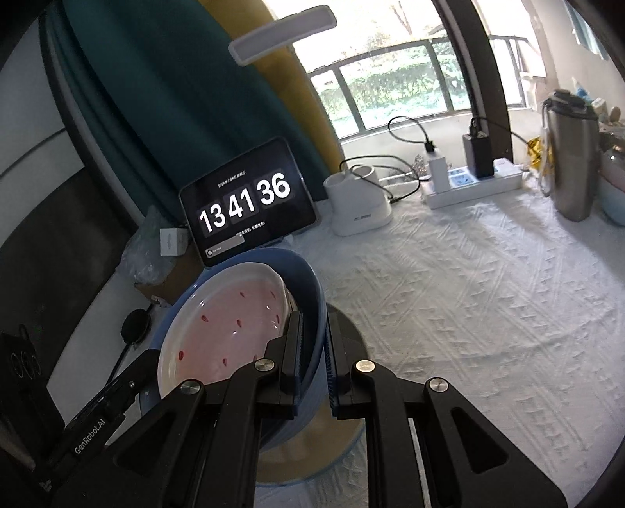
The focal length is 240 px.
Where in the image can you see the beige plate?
(344, 430)

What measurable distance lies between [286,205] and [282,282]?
0.951 ft

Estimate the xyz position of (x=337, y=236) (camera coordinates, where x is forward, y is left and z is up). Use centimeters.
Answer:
(37.8, -4.5, 3.0)

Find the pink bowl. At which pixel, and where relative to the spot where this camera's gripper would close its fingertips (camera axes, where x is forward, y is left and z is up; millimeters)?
[231, 328], offset (54, 65, -23)

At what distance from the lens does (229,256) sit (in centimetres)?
43.6

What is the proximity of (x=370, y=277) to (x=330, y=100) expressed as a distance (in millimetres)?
1759

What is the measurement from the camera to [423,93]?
53.80 inches

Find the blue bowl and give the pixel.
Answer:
[313,297]

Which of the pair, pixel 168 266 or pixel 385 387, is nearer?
pixel 385 387

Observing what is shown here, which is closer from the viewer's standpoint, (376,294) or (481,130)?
(376,294)

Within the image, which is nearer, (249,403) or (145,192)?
(249,403)

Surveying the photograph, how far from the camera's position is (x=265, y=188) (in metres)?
0.410

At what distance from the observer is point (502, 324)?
0.162 metres

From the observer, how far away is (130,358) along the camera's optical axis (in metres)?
0.357

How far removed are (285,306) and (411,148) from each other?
6.034 ft

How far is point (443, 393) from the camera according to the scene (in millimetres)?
60

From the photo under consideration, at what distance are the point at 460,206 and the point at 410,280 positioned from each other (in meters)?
0.157

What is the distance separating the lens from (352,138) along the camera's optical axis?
1706 mm

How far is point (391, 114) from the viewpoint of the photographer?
1556 millimetres

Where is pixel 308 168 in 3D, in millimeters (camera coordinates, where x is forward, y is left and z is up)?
(415, 2, 157)
